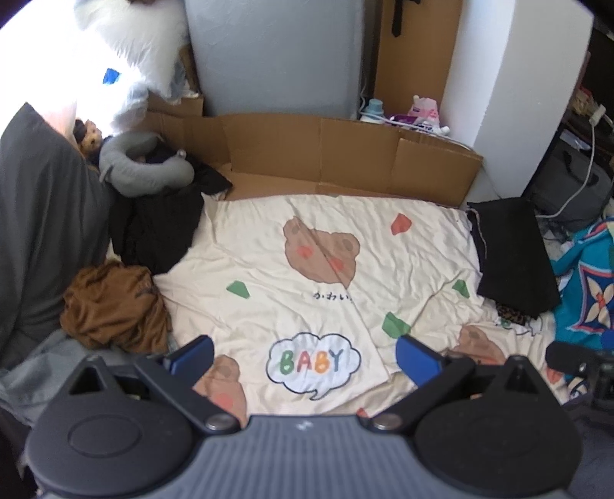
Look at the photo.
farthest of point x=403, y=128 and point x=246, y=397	Point x=403, y=128
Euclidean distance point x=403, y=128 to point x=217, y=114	50.7 centimeters
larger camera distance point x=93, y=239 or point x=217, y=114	Point x=217, y=114
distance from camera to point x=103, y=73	56.0 centimeters
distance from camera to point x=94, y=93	57.2 centimeters
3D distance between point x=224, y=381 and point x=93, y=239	46.1 centimeters
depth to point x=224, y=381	49.6 centimeters
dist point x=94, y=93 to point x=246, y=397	96.1 centimeters
